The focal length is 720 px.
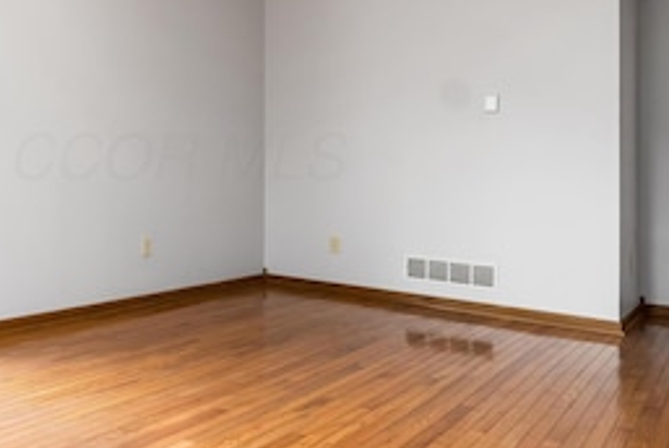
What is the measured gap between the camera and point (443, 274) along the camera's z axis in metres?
5.69

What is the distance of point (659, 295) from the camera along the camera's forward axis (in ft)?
19.5

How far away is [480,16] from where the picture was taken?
5.44m

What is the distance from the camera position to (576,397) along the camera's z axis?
3.64 meters

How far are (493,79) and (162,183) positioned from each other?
8.17ft

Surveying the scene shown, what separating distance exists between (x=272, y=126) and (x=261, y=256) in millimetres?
1150

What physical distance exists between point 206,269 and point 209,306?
0.51 metres

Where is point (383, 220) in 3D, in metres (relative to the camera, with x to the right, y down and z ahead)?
(0.33, -0.05, 5.89)

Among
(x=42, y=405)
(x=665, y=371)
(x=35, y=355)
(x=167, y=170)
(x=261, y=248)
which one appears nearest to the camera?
(x=42, y=405)

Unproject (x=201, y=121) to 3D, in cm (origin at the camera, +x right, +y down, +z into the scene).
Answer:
(-107, -82, 558)

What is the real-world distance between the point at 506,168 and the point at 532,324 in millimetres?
1071

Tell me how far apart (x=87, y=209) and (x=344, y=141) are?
2.30 meters

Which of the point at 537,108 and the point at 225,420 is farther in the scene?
the point at 537,108

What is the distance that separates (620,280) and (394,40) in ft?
7.49

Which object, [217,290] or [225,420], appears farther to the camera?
[217,290]

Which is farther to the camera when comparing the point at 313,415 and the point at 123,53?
the point at 123,53

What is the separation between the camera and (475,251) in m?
5.57

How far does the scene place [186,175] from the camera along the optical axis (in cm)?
545

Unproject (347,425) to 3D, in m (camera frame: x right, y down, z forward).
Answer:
(0.01, 0.77, 2.98)

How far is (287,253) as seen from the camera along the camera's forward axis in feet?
20.8

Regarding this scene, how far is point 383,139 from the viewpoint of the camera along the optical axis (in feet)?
19.2

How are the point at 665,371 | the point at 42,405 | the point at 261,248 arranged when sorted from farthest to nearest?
1. the point at 261,248
2. the point at 665,371
3. the point at 42,405

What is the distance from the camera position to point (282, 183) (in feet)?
20.8
